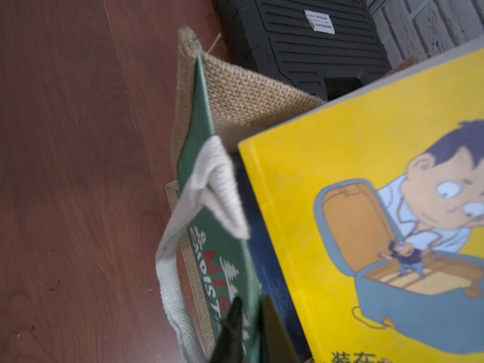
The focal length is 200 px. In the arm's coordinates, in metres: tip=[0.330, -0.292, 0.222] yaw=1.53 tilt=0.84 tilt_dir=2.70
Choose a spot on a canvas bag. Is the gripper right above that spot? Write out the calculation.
Canvas bag: pixel (232, 102)
Going straight down, the gripper lands at: (194, 267)
Gap right in the image ≈ -0.018 m (measured parallel to the ground, though from here the point appears right of the landing spot)
Gap up in the image ≈ 0.086 m
Image right, in the arm's axes = (cos(yaw), sin(yaw)) = (cos(1.53), sin(1.53)) = (0.041, 0.999)
Image up, in the arm's axes = (-sin(yaw), cos(yaw)) = (-0.999, 0.041)
Move = gap right · image right + gap up · image up = -0.018 · (0.041, 0.999) + 0.086 · (-0.999, 0.041) = (-0.087, -0.014) m
Goal = tip + move = (0.330, -0.292) + (-0.087, -0.014) = (0.243, -0.306) m
Length of the move = √((-0.087)² + (-0.014)²) = 0.088 m
Lined up (within 0.02 m)? 0.088 ≥ 0.02, so no
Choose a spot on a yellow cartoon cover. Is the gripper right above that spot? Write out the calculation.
Yellow cartoon cover: pixel (399, 183)
Going straight down, the gripper lands at: (194, 267)
Gap right in the image ≈ 0.059 m
Gap up in the image ≈ 0.048 m
Image right, in the arm's axes = (cos(yaw), sin(yaw)) = (cos(1.53), sin(1.53)) = (0.041, 0.999)
Image up, in the arm's axes = (-sin(yaw), cos(yaw)) = (-0.999, 0.041)
Move = gap right · image right + gap up · image up = 0.059 · (0.041, 0.999) + 0.048 · (-0.999, 0.041) = (-0.046, 0.061) m
Goal = tip + move = (0.330, -0.292) + (-0.046, 0.061) = (0.284, -0.231) m
Length of the move = √((-0.046)² + 0.061²) = 0.076 m
Lined up (within 0.02 m)? 0.076 ≥ 0.02, so no
